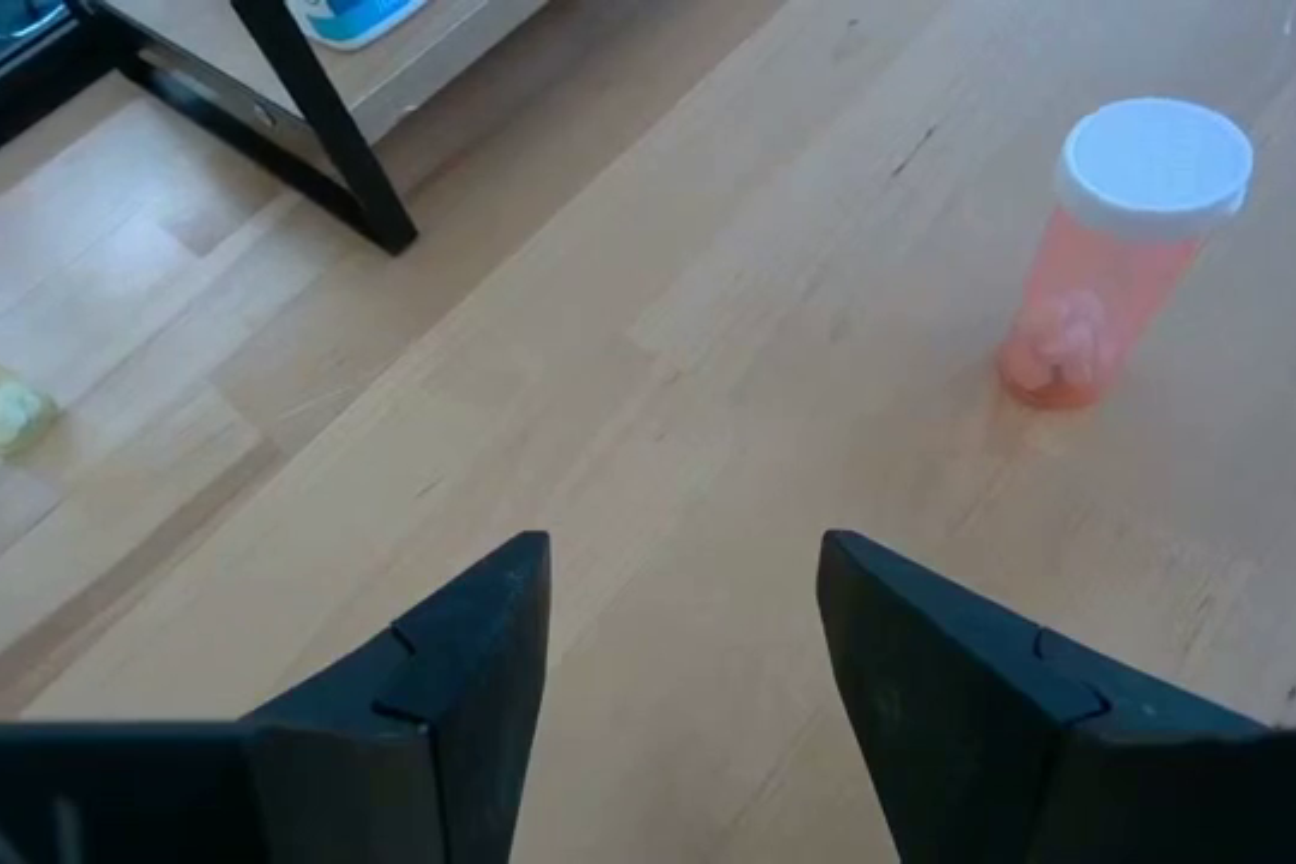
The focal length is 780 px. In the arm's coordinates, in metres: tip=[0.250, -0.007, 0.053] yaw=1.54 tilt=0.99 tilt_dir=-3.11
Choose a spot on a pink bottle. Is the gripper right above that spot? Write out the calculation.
Pink bottle: pixel (1119, 253)
Spot straight below the gripper: (684, 710)
Offset right in the image ≈ 0.081 m
Offset up in the image ≈ 0.058 m
Image right, in the arm's axes = (cos(yaw), sin(yaw)) = (cos(1.54), sin(1.54)) = (0.031, 1.000)
Image up, in the arm's axes = (-sin(yaw), cos(yaw)) = (-1.000, 0.031)
Move = offset right × image right + offset up × image up = 0.081 × (0.031, 1.000) + 0.058 × (-1.000, 0.031) = (-0.055, 0.083) m
Goal = tip + move = (0.250, -0.007) + (-0.055, 0.083) = (0.195, 0.076) m
Distance to move = √((-0.055)² + 0.083²) = 0.100 m
Lined up (within 0.02 m)? 0.100 ≥ 0.02, so no
